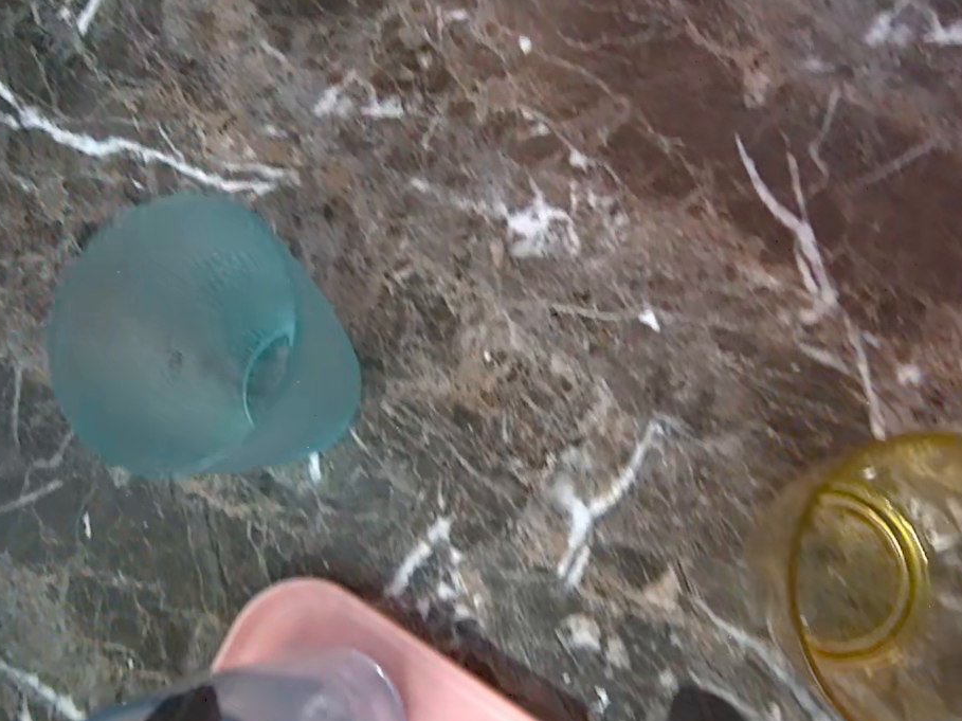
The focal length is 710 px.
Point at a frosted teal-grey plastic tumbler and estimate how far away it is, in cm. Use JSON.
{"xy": [201, 349], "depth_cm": 20.9}
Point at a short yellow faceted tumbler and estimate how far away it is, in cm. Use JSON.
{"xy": [942, 571], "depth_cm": 26.8}
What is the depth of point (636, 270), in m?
0.308
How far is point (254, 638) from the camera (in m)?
0.295
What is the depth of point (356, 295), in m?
0.326
